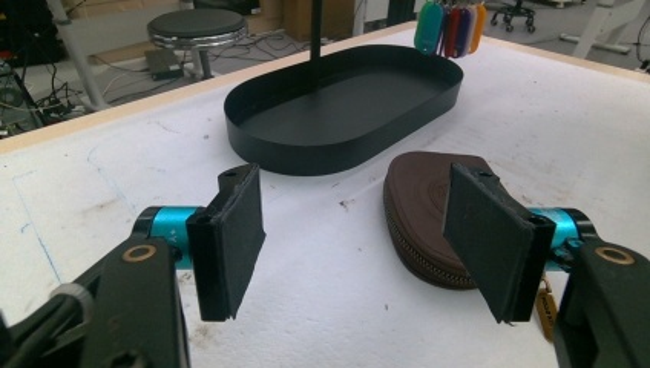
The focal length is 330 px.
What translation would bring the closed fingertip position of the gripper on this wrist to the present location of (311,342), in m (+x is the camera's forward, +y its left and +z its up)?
(0.057, 0.016, -0.074)

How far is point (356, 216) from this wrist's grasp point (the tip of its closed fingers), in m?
0.129

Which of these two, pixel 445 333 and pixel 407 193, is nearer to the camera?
pixel 445 333

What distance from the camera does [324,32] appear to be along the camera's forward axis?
8.483 ft

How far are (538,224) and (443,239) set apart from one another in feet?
0.416

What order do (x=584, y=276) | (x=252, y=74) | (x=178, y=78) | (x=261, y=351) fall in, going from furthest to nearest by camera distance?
(x=178, y=78) > (x=252, y=74) > (x=261, y=351) > (x=584, y=276)

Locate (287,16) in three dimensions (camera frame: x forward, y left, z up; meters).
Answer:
(2.543, 0.289, 1.289)

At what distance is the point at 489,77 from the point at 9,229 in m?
0.529

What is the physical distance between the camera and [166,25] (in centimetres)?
103.1

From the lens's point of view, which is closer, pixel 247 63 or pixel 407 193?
pixel 407 193

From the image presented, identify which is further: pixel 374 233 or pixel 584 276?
pixel 374 233

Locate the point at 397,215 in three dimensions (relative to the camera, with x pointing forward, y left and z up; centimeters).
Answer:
(20.8, -4.5, -2.0)

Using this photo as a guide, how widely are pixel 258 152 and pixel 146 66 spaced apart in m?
2.169

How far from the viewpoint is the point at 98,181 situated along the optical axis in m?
0.265

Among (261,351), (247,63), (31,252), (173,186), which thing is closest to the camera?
(261,351)

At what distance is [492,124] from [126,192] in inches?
13.82

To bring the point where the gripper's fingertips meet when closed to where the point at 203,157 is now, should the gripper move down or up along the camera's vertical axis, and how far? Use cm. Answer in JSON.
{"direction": "up", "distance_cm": 3.1}

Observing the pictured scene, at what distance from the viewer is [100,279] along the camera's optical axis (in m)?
0.062

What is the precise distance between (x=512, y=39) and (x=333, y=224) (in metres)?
3.100

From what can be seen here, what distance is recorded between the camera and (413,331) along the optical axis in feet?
0.579

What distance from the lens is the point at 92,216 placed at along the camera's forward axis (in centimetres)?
23.5

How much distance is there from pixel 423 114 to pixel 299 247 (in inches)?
7.73

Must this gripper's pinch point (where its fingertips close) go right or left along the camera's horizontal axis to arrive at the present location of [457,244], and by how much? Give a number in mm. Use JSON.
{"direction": "right", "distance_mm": 31}

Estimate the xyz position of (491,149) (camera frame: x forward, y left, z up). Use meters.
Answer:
(0.314, -0.157, 0.033)

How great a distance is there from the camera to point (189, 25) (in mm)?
1037

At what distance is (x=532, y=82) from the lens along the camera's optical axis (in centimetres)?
44.7

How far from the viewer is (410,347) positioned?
0.170m
